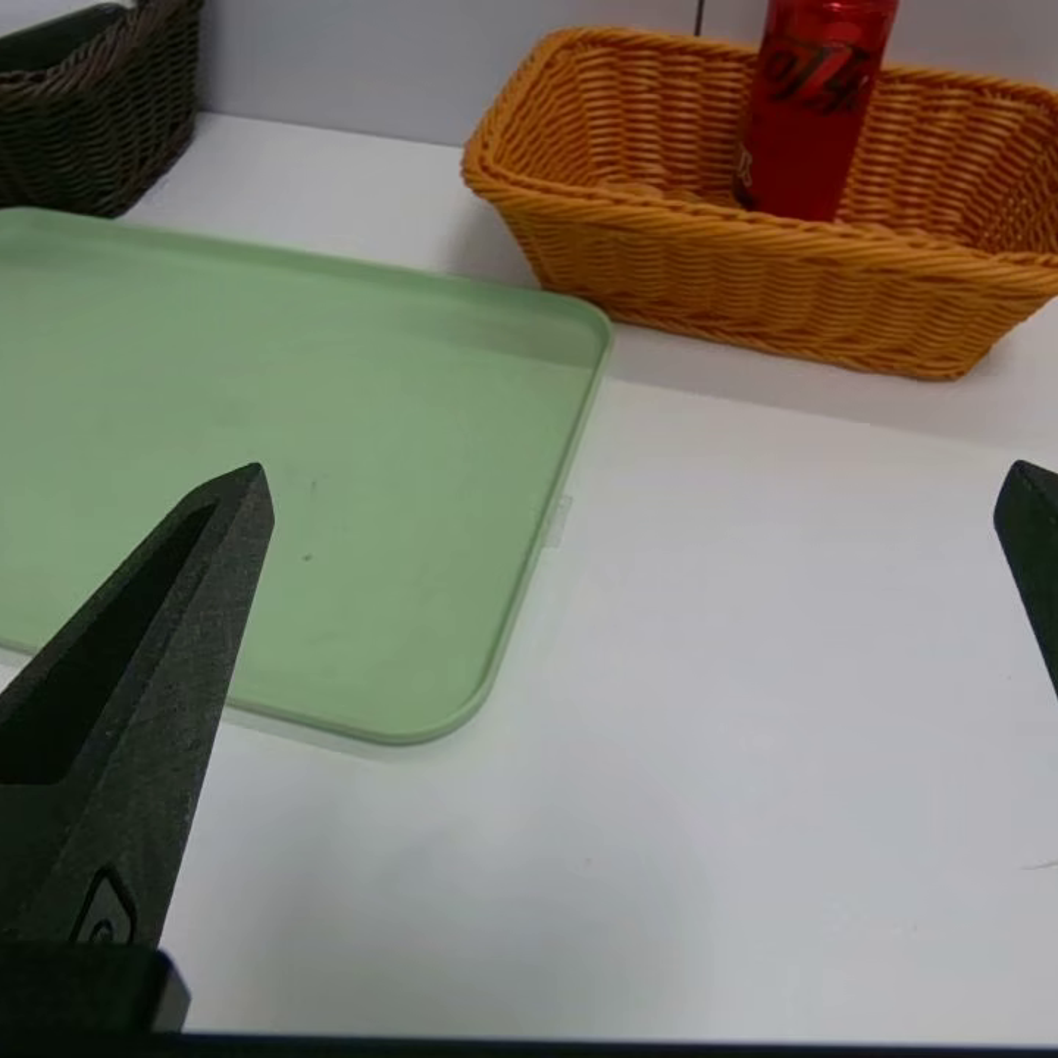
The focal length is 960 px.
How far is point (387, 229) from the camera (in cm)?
56.4
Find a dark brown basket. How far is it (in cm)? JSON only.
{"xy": [60, 137], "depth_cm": 50.1}
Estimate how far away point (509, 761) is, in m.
0.335
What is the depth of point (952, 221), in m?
0.544
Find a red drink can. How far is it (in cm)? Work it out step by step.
Location: (817, 97)
Opposite edges: (750, 88), (865, 114)
Size in pixels = √((865 - 750)² + (114 - 88)²) = 118 px
Real size ≈ 5.4 cm
Distance from the camera = focal length × real size / size in pixels = 960 × 5.4 / 118 = 43.9 cm
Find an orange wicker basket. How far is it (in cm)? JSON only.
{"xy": [889, 291], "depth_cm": 42.6}
